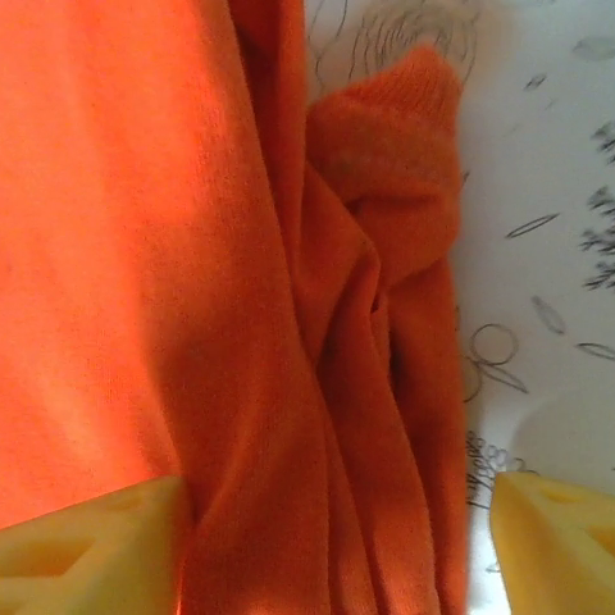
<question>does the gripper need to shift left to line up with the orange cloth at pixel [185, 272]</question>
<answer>Yes</answer>
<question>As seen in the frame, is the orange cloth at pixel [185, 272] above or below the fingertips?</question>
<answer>Above</answer>
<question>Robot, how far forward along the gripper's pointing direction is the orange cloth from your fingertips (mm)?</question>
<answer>10 mm</answer>
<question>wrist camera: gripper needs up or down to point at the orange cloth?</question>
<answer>Up</answer>
